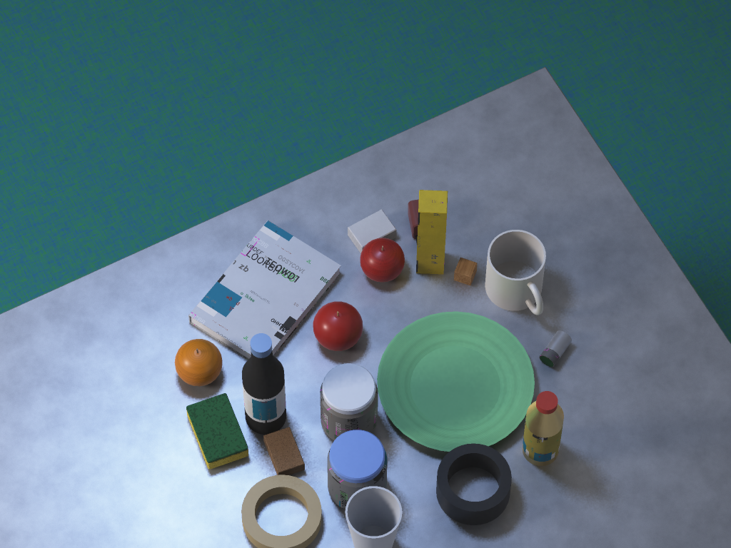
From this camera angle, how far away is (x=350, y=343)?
13.377ft

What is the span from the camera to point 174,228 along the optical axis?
16.733 ft

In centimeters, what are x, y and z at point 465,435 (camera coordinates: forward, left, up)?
(403.6, -14.5, -23.4)

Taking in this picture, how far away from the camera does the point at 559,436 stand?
13.005 ft

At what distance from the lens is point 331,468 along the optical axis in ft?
12.863

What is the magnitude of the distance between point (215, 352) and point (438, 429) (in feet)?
1.125

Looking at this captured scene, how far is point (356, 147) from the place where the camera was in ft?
17.012

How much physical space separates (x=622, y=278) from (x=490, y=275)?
0.702 feet

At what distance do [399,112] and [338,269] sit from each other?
3.629 ft

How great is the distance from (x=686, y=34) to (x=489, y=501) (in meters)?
1.629

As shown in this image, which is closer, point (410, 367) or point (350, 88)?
point (410, 367)

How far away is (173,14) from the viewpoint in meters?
5.328

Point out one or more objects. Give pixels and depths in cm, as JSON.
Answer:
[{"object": "bottle", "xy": [542, 429], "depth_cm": 392.5}]

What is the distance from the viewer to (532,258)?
4.153 meters

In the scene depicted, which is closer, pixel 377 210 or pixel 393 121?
pixel 377 210

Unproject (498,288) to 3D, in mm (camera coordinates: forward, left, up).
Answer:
(4105, -196, -22)

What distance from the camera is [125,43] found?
529.5 cm
